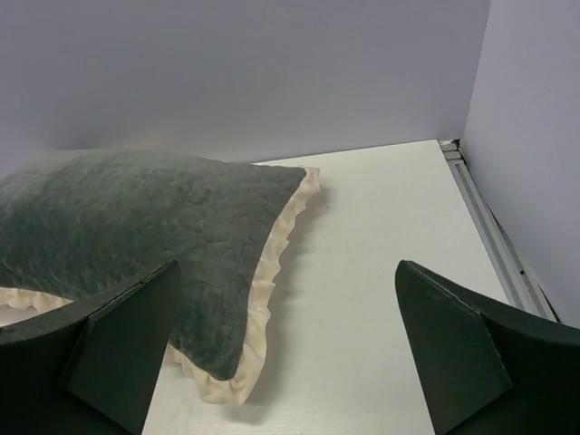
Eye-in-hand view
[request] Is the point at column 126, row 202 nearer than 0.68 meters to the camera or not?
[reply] Yes.
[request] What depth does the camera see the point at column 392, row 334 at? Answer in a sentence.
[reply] It's 0.522 meters away.
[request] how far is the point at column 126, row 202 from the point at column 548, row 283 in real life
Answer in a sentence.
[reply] The distance is about 0.643 meters.
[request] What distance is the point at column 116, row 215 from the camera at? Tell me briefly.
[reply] Approximately 0.523 meters.
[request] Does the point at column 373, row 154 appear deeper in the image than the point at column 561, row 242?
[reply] Yes.
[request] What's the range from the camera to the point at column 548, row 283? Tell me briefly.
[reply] Looks like 0.527 meters.
